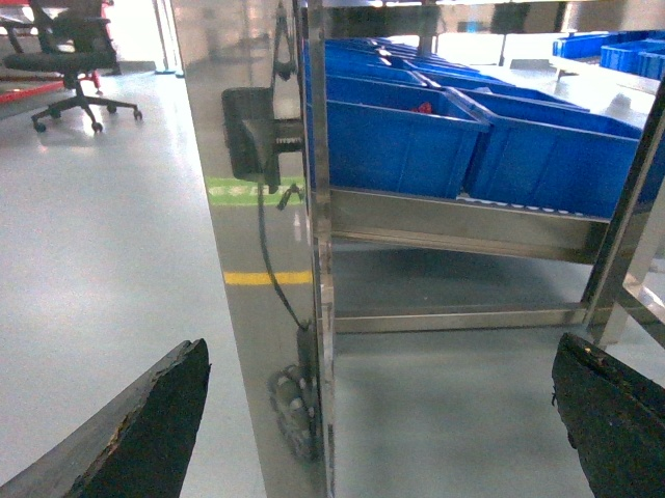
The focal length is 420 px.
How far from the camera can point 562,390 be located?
0.10 metres

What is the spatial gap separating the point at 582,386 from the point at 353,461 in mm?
670

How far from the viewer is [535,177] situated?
859mm

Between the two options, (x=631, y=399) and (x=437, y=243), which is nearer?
(x=631, y=399)

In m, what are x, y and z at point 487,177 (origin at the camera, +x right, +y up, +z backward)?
(0.302, 0.165, -0.853)

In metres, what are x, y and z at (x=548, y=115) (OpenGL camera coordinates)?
(0.562, 0.387, -1.119)

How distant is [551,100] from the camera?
1383 millimetres

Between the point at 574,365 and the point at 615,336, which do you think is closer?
the point at 574,365

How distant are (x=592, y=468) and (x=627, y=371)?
0.90 inches

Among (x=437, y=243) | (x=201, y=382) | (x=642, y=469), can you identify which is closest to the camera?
(x=642, y=469)

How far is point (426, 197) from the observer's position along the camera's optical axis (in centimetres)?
82.3

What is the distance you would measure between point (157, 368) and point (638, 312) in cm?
87.0

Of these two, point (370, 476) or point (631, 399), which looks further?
point (370, 476)

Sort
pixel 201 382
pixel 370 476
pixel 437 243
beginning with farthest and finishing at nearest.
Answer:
pixel 437 243 > pixel 370 476 > pixel 201 382

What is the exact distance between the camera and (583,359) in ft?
0.29

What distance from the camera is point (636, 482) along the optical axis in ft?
0.24

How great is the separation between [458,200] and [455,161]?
7.9cm

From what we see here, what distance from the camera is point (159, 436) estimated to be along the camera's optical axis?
0.256 feet

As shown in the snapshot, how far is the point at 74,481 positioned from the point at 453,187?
860mm

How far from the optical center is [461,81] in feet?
4.82

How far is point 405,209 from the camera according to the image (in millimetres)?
817

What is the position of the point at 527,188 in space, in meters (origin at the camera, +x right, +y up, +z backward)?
(0.392, 0.147, -0.872)

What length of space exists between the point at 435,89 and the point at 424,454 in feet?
2.92
